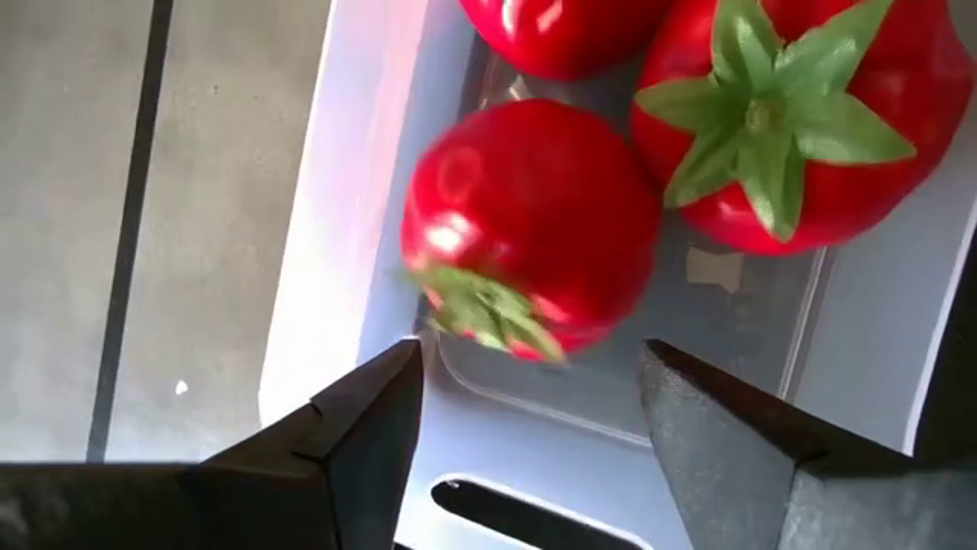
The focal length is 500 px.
[request] how far r the fingers from the red tomato at [913, 77]
(in cm)
[reply] 8.7 cm.
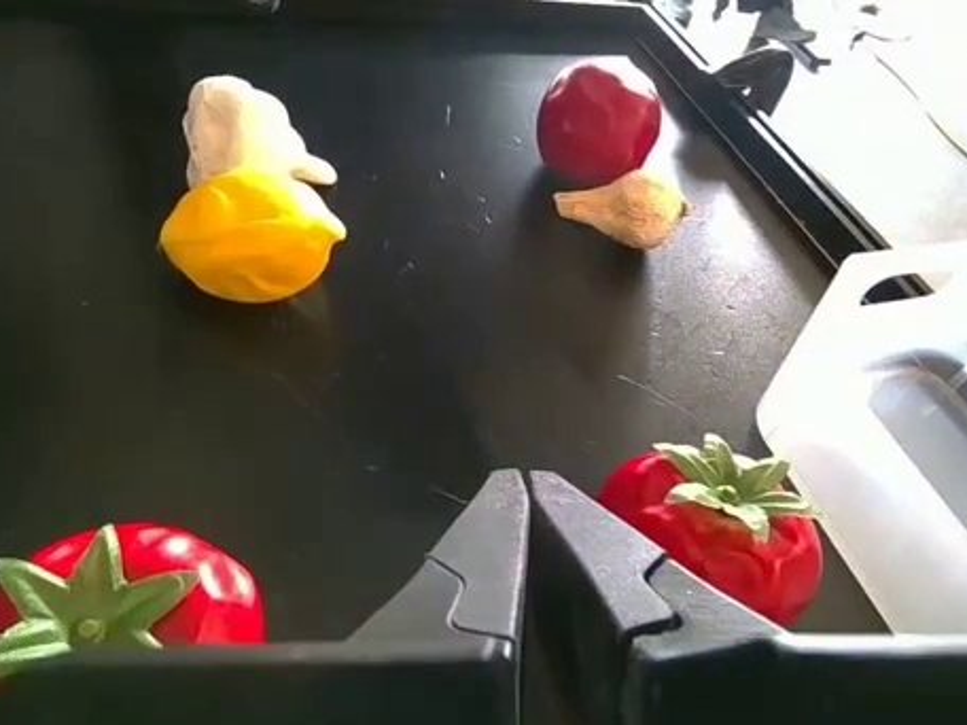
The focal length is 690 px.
[request] how far r the fingers from the off-white garlic bulb at [238, 128]
(in cm)
[reply] 24.2 cm.
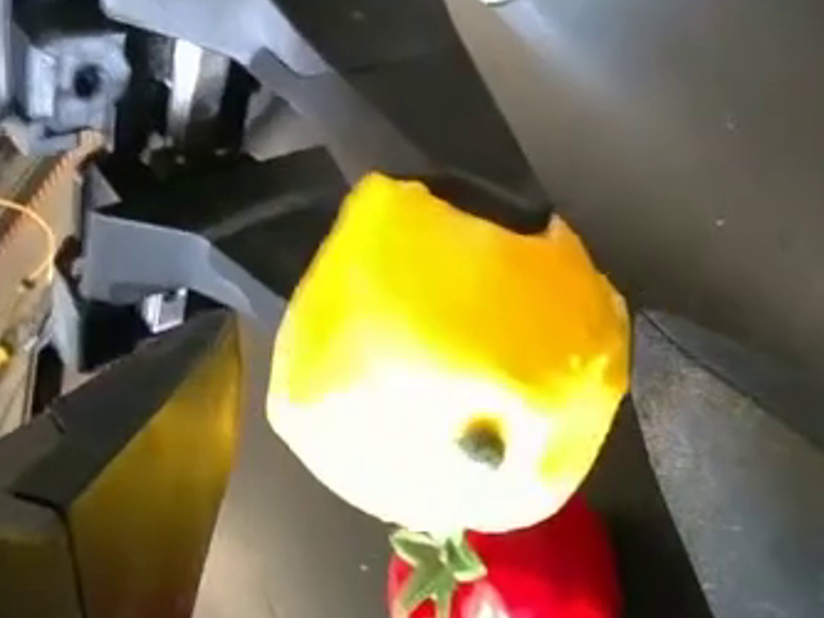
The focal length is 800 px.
[request] how far r the fingers from the tomato at [493, 589]
(in cm)
[reply] 13.3 cm.
